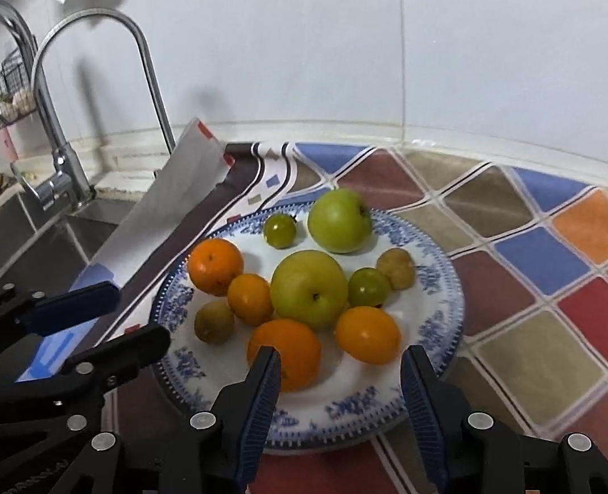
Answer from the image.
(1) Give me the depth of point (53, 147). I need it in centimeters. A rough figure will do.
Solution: 43
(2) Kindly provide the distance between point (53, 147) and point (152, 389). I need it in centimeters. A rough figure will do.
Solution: 45
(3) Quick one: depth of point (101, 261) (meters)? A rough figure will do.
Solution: 0.30
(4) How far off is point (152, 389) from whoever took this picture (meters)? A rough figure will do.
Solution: 0.20
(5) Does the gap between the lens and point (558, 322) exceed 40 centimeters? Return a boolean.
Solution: false
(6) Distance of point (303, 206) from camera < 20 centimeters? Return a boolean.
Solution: false
